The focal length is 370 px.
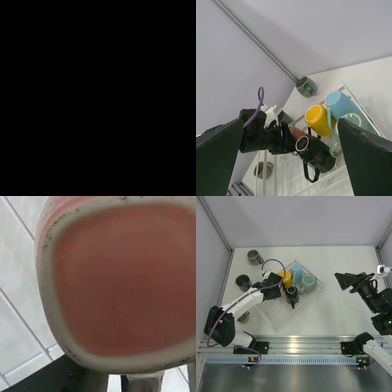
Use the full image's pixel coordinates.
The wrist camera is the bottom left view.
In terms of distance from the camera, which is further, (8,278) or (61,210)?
(8,278)

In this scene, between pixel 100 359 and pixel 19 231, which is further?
pixel 19 231

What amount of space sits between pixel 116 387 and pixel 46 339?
0.174 feet

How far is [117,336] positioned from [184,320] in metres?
0.016

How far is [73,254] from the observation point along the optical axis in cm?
8.1

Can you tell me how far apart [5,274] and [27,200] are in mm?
45

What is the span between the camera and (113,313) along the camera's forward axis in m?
0.085

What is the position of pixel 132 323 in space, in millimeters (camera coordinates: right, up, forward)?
(8, -7, 86)

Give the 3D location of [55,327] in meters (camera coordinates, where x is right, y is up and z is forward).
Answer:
(-0.010, -0.008, 0.089)

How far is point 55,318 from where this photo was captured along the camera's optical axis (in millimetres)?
87

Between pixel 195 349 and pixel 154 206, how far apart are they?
36 mm

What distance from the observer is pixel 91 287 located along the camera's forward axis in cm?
8.3

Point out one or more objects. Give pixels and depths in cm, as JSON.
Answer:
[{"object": "salmon pink mug", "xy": [135, 259], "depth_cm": 8.1}]

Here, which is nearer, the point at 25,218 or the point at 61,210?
the point at 61,210

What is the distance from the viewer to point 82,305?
0.085 meters

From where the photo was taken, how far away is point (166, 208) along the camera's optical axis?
77 millimetres

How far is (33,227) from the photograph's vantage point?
0.684 feet

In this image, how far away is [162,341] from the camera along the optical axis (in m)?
0.087
